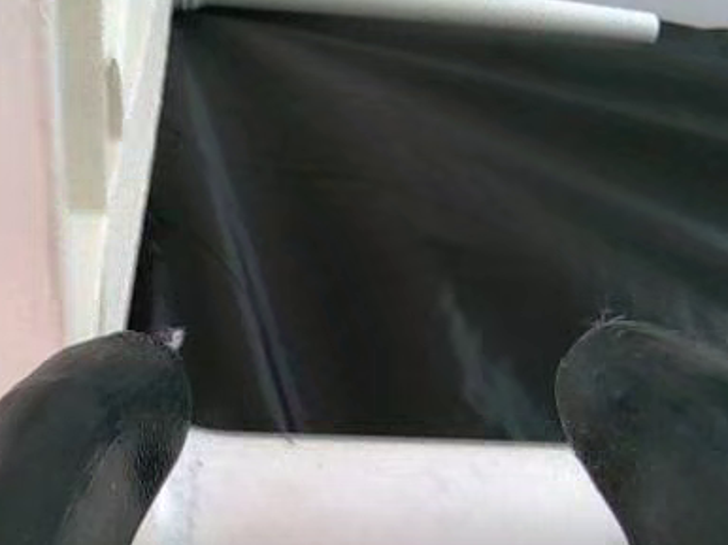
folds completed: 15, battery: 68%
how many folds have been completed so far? 15 folds
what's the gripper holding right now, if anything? it doesn't look like it's holding anything.
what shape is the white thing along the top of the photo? a long, thin rod
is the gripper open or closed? open
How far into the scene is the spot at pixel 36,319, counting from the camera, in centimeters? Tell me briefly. The z-distance from the camera to the spot at pixel 36,319 is 12.2 cm.
